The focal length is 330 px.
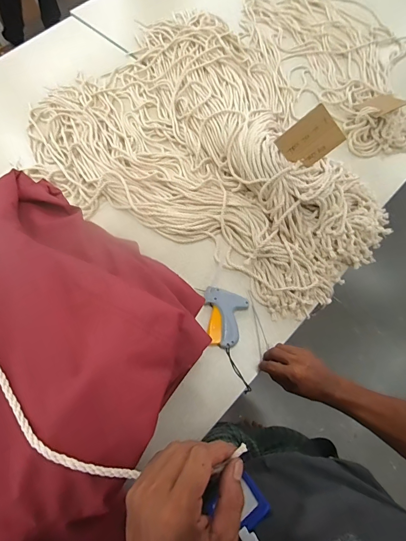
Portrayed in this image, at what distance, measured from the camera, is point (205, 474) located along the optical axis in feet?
0.831

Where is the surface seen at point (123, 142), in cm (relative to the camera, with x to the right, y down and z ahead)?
(-20.7, -33.4, 85.1)

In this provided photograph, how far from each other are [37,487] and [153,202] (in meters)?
0.608

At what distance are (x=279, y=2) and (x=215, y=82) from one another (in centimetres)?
47.9

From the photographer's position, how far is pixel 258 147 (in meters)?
0.700

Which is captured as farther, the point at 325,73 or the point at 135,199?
the point at 325,73

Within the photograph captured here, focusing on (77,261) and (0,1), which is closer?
(77,261)

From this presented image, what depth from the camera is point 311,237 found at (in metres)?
0.703

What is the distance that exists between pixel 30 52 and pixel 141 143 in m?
0.912

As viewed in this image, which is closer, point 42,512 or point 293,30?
point 42,512

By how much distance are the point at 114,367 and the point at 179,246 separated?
0.465 meters

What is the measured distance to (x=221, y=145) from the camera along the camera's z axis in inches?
31.78

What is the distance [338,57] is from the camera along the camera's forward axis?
3.225 ft

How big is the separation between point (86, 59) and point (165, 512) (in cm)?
163.1

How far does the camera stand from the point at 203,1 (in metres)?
1.170

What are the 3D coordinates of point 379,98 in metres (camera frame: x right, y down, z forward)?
(0.467, -0.454, 0.866)

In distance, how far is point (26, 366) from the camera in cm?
33.1

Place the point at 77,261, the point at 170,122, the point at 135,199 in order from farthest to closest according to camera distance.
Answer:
the point at 170,122 > the point at 135,199 > the point at 77,261

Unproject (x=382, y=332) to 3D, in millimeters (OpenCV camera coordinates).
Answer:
(789, 273, 1439)

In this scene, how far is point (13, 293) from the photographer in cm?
35.9

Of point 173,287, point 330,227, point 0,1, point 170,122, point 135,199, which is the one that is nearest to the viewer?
point 173,287

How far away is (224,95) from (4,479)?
894mm

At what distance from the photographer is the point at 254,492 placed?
0.385 m
